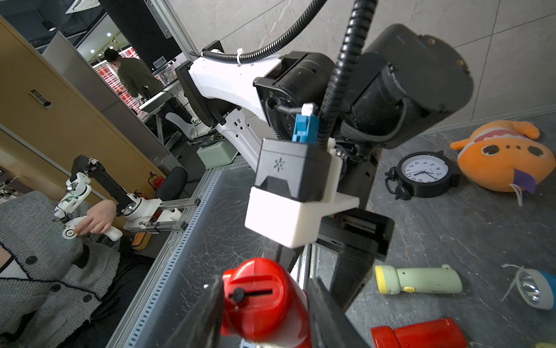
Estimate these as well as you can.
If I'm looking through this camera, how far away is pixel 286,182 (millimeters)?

Pixel 286,182 appears at a camera distance of 93 millimetres.

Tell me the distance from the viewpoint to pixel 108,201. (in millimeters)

The photo places pixel 108,201 at a depth of 798 millimetres.

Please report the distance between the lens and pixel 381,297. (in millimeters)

Looking through the camera, pixel 381,297 is about 372 millimetres away.

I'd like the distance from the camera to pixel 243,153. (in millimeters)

Pixel 243,153 lies at roughly 439 millimetres from the camera.

